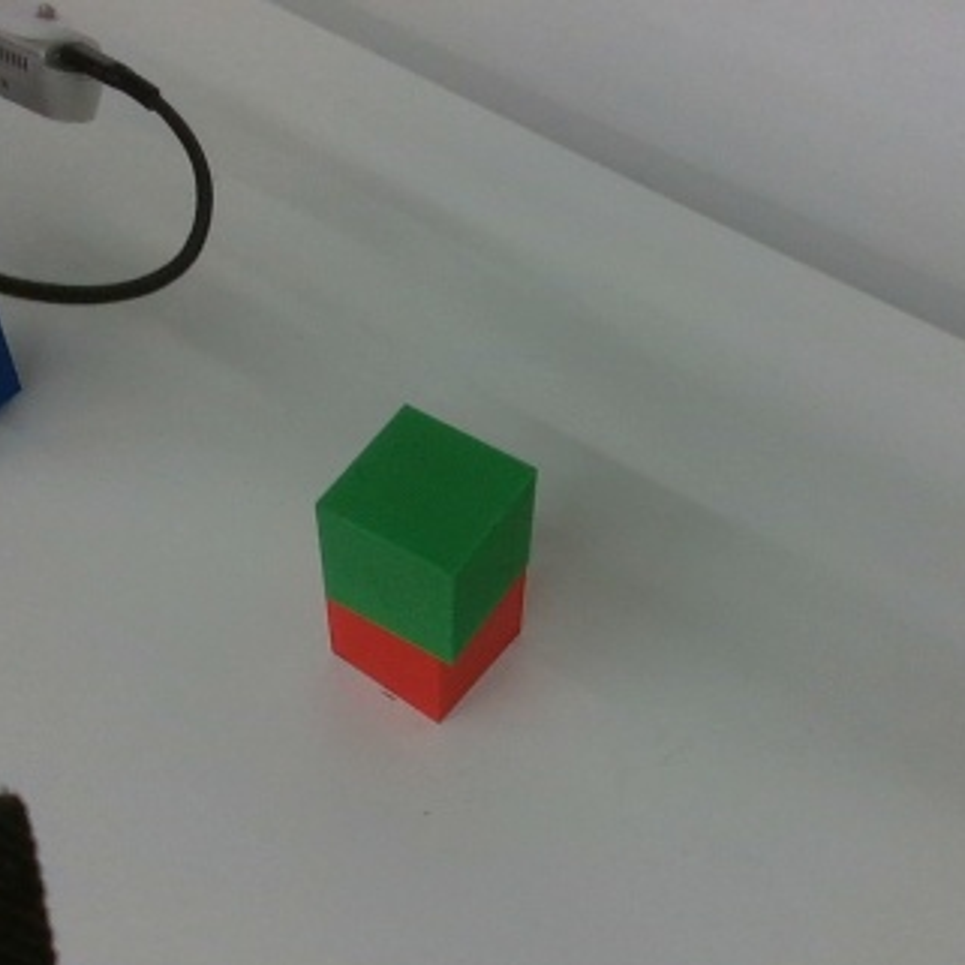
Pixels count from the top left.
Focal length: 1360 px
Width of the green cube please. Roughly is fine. About 3 in.
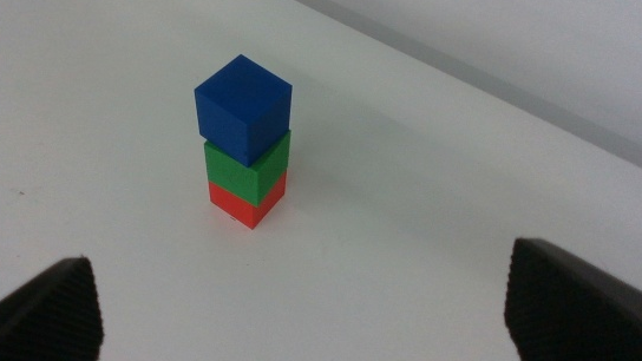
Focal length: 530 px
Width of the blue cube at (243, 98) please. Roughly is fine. About 3 in.
